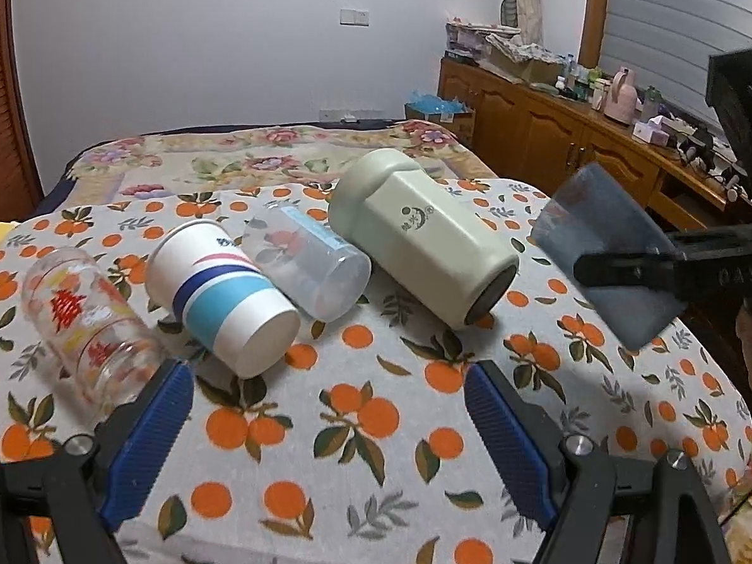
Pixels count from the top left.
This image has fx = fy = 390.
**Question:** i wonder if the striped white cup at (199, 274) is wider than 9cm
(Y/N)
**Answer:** N

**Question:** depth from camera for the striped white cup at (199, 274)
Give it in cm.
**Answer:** 21.2

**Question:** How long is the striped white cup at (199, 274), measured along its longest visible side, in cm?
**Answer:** 10.2

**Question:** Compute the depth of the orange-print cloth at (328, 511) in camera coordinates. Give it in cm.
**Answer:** 16.3

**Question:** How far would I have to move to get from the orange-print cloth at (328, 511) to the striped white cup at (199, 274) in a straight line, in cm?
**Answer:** 14.6

